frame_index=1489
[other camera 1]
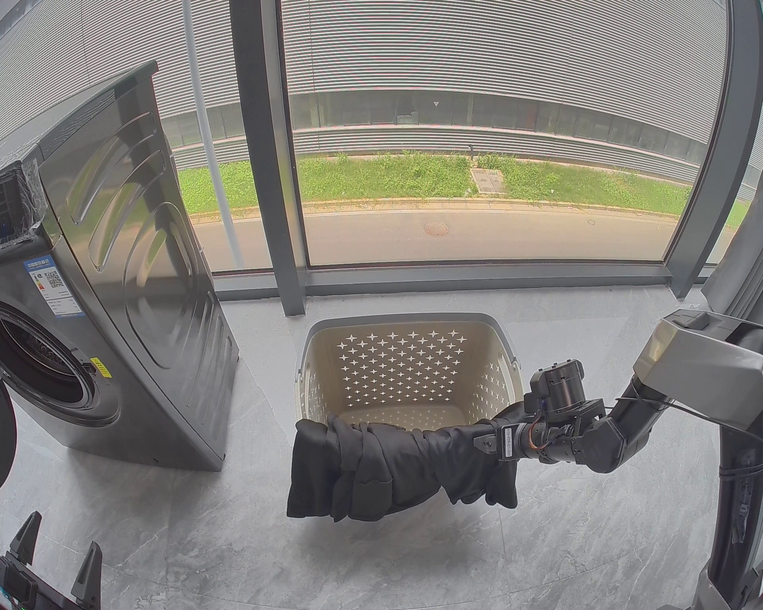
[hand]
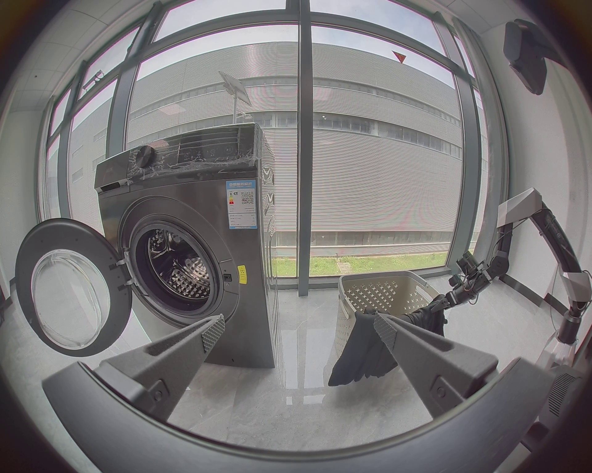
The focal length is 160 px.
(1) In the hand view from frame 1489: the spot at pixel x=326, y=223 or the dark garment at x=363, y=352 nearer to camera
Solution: dark garment at x=363, y=352
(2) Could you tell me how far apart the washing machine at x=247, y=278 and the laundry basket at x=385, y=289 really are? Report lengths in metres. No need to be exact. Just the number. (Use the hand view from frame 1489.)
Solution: 0.63
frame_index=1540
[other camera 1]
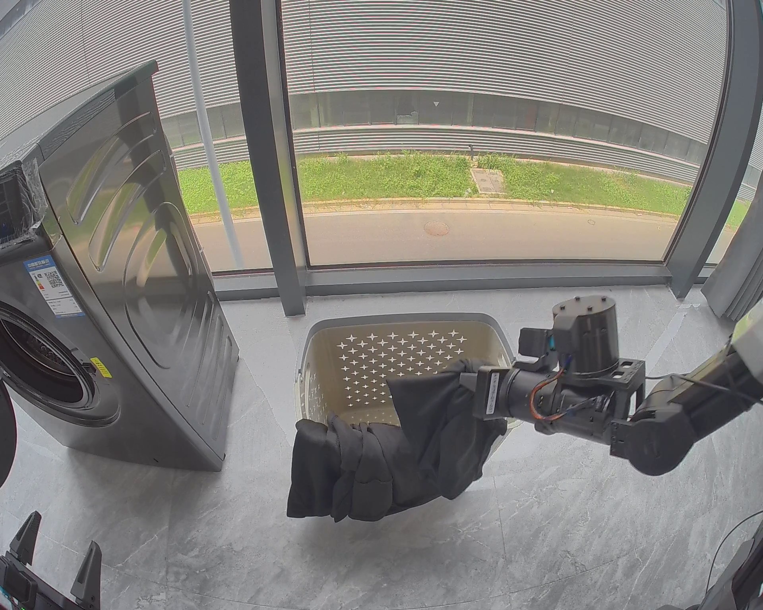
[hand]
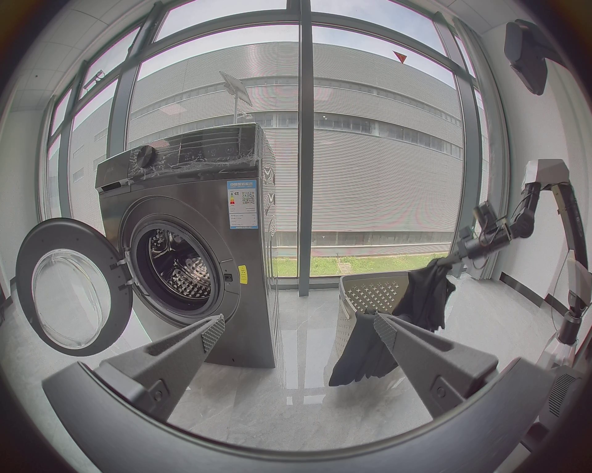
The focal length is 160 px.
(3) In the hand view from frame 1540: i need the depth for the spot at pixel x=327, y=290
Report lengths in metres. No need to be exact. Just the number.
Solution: 1.13
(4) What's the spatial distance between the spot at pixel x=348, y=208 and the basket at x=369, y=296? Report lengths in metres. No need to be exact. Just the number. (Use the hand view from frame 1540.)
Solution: 0.59
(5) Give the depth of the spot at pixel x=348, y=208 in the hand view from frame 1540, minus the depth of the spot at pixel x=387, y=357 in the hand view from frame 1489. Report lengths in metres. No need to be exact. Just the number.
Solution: 0.66
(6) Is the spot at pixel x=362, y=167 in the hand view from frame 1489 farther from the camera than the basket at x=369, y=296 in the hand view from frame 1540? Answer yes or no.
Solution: yes
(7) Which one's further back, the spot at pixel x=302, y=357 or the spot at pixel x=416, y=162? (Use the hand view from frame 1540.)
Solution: spot at pixel x=416, y=162
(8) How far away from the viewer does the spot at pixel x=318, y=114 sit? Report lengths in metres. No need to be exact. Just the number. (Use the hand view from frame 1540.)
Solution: 0.85
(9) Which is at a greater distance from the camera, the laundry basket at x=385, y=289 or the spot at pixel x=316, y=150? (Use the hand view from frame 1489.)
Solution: spot at pixel x=316, y=150
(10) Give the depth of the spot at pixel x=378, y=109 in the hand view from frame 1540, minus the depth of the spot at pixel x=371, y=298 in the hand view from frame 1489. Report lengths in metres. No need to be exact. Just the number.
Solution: 0.15
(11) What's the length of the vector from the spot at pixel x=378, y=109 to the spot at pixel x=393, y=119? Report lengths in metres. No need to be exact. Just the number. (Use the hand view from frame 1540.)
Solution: 0.13
